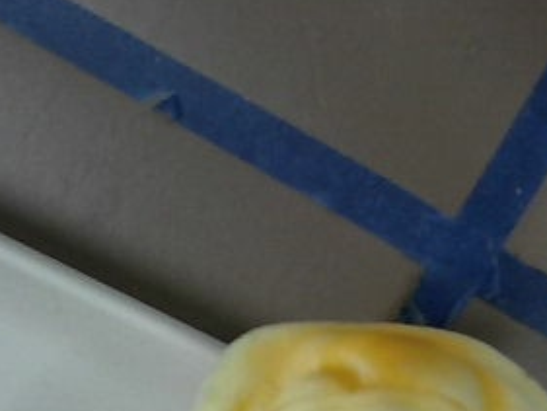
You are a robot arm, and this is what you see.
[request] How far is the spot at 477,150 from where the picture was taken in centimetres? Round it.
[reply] Depth: 16cm.
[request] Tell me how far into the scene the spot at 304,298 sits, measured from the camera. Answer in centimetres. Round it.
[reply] About 17cm.
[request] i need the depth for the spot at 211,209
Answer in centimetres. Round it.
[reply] The spot at 211,209 sits about 17cm away.
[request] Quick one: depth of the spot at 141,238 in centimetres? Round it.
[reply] It's roughly 17cm from the lens.
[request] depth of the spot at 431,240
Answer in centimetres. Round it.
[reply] Depth: 16cm.
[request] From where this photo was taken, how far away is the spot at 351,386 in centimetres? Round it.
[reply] Roughly 13cm.
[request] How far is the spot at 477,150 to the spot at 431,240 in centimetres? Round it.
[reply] Around 2cm.
